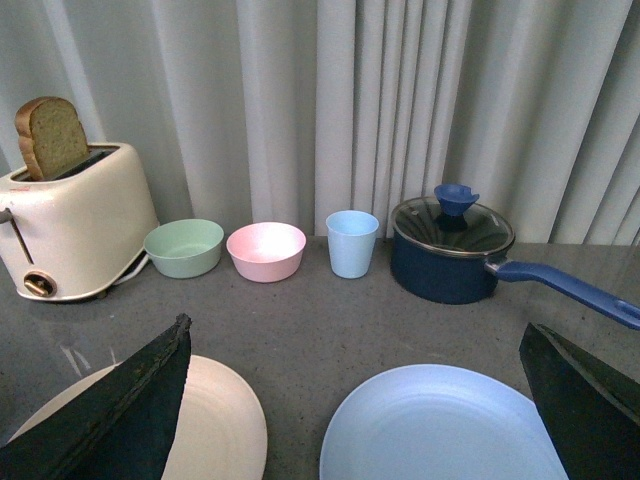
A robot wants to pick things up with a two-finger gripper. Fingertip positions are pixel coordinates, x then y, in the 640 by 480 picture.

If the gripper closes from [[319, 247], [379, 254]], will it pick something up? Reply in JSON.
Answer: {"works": true}

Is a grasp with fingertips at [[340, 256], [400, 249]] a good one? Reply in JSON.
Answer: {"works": false, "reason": "slips"}

